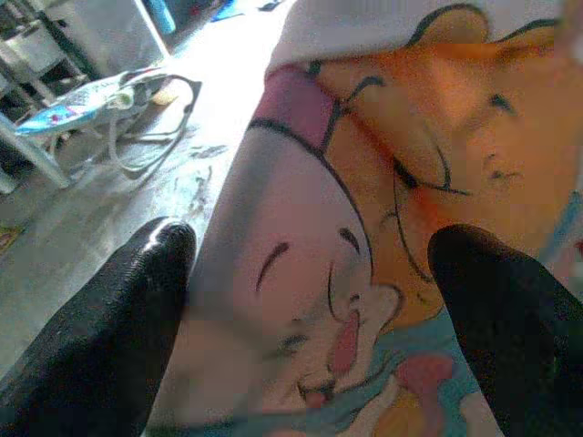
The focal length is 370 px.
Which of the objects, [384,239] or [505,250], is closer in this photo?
[505,250]

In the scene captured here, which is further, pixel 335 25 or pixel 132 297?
pixel 335 25

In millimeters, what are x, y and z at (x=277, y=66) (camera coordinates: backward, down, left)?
(-100, -41, 5)

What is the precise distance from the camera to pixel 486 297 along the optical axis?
76mm

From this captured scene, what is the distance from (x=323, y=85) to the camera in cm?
9.8

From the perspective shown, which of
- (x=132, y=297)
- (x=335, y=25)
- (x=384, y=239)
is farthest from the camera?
(x=384, y=239)

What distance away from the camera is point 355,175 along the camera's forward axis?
0.357 feet

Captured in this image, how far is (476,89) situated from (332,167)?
5.5 centimetres

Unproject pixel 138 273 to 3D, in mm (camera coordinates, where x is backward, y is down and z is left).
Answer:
(-71, 11, 30)

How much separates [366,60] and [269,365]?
0.297 feet

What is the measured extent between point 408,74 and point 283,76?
0.035 metres

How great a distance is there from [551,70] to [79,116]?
133.0 centimetres

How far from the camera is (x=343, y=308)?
123 mm

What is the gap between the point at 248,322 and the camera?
0.317 ft

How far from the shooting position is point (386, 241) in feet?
0.408

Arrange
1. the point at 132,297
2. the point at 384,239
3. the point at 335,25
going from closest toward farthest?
the point at 132,297, the point at 335,25, the point at 384,239

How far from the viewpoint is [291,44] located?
0.098 m

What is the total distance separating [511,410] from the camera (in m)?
0.069

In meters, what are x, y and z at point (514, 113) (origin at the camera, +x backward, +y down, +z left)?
(-0.128, -0.037, -0.076)

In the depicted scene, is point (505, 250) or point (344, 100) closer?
point (505, 250)

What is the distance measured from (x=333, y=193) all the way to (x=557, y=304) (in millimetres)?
59

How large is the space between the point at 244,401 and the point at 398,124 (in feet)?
0.307

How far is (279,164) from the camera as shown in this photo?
0.096 meters
